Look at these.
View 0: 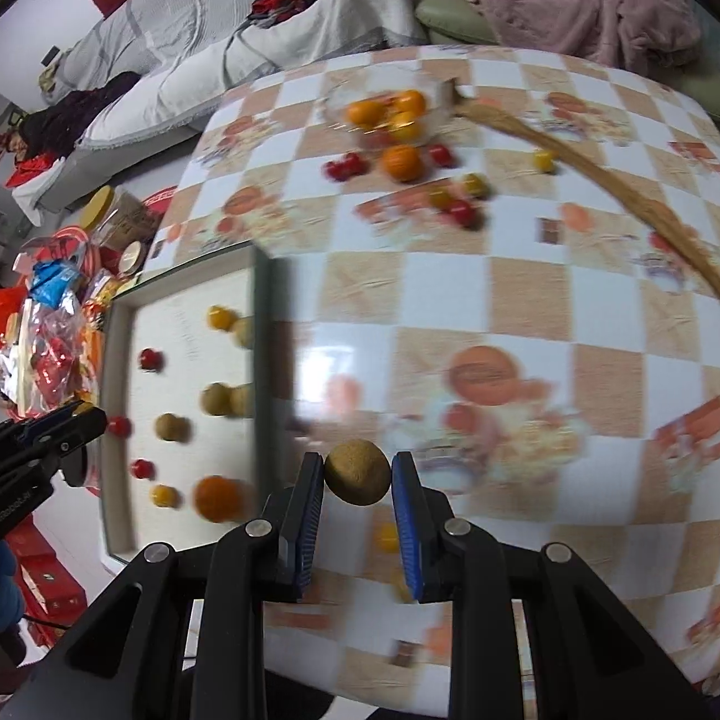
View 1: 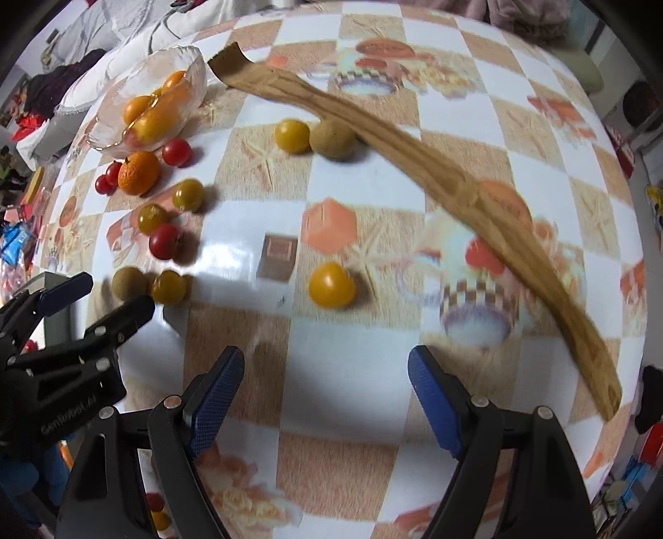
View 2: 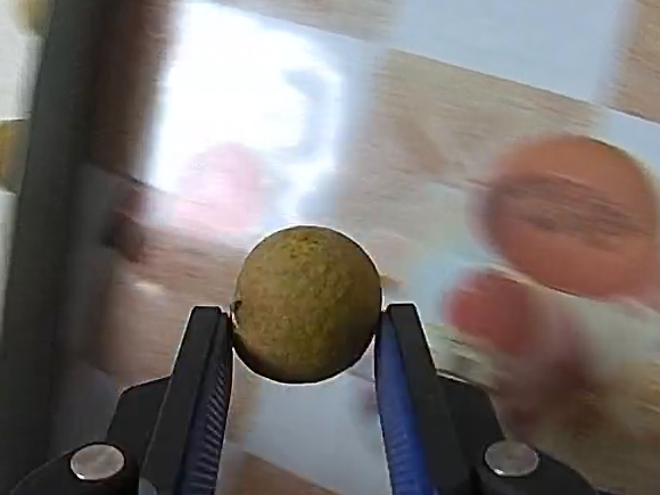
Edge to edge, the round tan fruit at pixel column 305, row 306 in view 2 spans 0.026 m.
